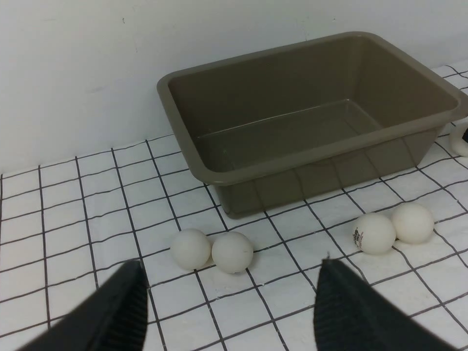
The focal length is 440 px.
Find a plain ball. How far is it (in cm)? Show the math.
Location: (233, 250)
Endpoints: (215, 265), (249, 241)
Size in pixels = sqrt((249 - 215)**2 + (265 - 241)**2) = 42 px
True size ~ 4.0 cm
Distance = focal length * true size / size in pixels = 440 * 4.0 / 42 = 41.9 cm
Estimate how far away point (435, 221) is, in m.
0.471
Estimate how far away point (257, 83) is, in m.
0.582
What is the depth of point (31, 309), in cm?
42.4
